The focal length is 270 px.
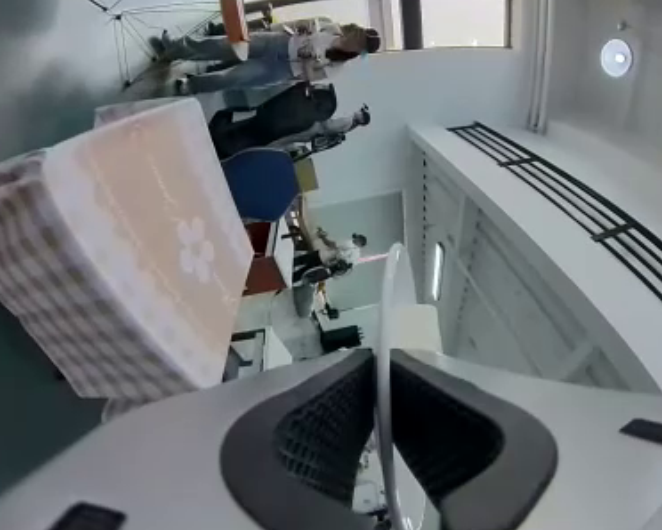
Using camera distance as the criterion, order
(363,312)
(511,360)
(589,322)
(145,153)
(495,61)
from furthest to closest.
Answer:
(363,312), (495,61), (511,360), (589,322), (145,153)

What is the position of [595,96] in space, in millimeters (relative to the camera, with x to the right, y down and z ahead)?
(4242, -2608, 2517)

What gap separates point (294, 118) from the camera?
1.402 m

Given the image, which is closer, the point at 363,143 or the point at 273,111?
the point at 273,111

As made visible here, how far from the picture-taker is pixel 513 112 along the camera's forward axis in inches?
137.30

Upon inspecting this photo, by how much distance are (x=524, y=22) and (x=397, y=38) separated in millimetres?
2115

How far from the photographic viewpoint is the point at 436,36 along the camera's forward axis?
9.712 ft

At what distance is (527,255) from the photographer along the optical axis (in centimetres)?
164.9

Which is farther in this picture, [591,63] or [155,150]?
[591,63]

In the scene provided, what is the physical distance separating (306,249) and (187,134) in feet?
12.159

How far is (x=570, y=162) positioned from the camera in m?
2.561

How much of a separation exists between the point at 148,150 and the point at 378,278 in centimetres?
564.3

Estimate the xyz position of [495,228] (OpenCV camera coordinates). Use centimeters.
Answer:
(167.5, -33.6, 240.3)

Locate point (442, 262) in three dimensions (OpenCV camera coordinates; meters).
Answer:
(1.508, -0.009, 3.466)

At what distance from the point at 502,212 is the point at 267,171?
70.32 inches

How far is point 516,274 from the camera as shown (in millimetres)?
2191

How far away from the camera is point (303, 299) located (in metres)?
5.098

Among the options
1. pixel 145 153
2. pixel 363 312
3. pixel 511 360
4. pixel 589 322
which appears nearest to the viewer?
pixel 145 153

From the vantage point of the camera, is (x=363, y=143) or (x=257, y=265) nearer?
(x=257, y=265)

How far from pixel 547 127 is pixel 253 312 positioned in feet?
17.501

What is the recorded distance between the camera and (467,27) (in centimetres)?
281.6

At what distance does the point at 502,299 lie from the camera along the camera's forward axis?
2.561m

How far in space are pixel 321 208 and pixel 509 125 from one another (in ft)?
12.308
